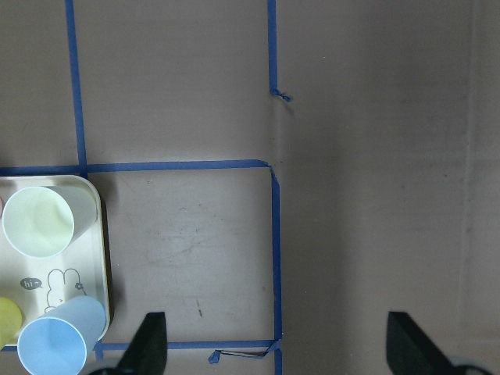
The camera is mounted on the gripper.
In the pointing direction, the distance still to close between the jaws and the yellow cup near <11, 316> is 28 cm.
Aligning the TCP with the yellow cup near <11, 316> requires a shift to the left.
The left/right gap between the gripper fingers and the tray near <37, 284> measures 30 cm left.
From where the picture was taken, the tray near <37, 284> is about 48 cm away.
